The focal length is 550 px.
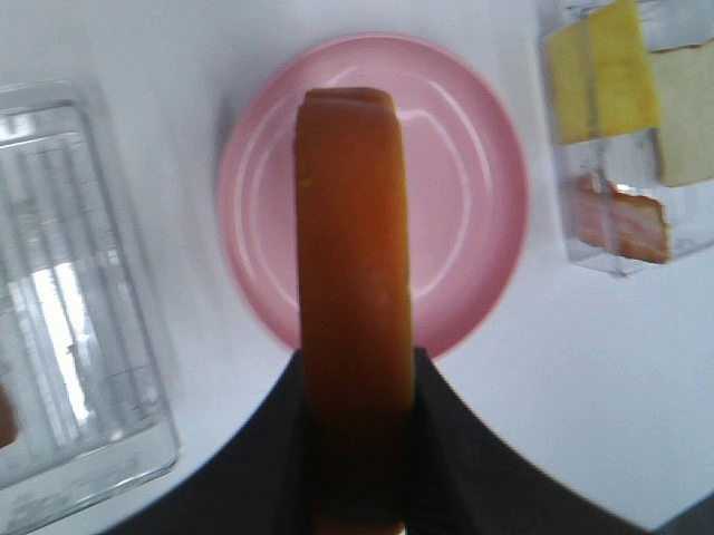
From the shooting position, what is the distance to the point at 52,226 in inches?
11.71

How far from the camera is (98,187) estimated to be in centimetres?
30.5

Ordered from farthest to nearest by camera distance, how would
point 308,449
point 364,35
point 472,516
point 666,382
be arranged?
1. point 666,382
2. point 364,35
3. point 308,449
4. point 472,516

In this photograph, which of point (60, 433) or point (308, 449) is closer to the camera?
point (308, 449)

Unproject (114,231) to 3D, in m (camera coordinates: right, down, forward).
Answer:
(-0.134, -0.007, 0.308)

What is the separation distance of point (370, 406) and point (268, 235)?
255 millimetres

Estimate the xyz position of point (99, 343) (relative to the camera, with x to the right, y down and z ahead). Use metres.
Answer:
(-0.141, 0.056, 0.308)

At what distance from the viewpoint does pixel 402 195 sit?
87 millimetres

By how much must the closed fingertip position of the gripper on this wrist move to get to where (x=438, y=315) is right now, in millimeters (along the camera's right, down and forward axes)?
(57, 18, 252)

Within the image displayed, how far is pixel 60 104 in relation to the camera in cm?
29.8

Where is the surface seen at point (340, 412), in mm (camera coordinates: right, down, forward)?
(-2, 27, 86)

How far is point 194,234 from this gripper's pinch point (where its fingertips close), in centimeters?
22.8

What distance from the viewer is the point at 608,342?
44.7 centimetres

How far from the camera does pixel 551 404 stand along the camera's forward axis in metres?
0.427

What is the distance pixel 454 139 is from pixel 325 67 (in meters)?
0.101

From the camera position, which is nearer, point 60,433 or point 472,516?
point 472,516

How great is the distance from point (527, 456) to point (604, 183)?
21.1cm

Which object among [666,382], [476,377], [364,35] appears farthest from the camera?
[666,382]

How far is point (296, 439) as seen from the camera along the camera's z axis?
0.082 meters

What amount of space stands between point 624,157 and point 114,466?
0.417m

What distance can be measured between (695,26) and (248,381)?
1.408 ft

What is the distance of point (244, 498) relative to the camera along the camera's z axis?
6.6 cm

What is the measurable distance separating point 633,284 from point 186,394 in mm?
354

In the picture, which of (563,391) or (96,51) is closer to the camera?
(96,51)

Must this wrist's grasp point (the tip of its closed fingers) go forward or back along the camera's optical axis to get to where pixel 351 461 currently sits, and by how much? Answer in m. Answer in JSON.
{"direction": "back", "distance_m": 0.032}

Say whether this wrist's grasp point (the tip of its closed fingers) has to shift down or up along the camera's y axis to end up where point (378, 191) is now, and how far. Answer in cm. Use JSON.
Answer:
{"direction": "up", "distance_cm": 4.0}

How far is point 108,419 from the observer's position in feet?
1.020
